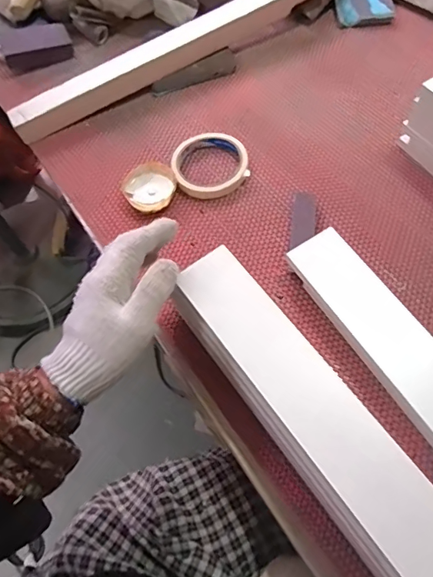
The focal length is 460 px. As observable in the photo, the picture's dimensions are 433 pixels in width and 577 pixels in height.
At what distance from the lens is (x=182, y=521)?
464 millimetres

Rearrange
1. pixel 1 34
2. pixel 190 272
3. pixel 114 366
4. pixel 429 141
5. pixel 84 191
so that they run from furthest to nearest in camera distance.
pixel 1 34 → pixel 84 191 → pixel 429 141 → pixel 190 272 → pixel 114 366

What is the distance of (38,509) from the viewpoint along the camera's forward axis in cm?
39.8

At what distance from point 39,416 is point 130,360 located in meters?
0.076

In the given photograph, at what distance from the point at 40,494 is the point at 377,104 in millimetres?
572

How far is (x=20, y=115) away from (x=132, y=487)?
0.474 metres

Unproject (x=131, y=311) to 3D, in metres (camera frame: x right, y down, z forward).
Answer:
(-0.066, 0.017, 0.368)

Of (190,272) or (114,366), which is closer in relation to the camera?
(114,366)

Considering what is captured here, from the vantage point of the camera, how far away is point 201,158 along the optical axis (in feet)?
1.879

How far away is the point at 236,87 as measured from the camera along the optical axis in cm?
62.0

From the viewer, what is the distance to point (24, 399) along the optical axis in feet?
1.177

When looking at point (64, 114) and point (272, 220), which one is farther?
point (64, 114)

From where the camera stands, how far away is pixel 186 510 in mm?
472

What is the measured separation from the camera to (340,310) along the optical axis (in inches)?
18.18

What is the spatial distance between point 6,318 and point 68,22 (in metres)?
0.804

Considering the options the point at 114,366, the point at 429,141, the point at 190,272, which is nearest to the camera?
the point at 114,366

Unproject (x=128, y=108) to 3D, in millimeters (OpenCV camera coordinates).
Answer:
(-122, -251, 629)

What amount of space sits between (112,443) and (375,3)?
118.3 centimetres

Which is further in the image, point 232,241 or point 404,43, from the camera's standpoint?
point 404,43

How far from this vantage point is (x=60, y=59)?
665 millimetres

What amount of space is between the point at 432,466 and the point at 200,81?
21.27 inches

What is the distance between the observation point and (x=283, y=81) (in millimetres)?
610

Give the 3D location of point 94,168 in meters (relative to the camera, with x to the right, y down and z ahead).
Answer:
(-0.155, -0.155, 0.587)
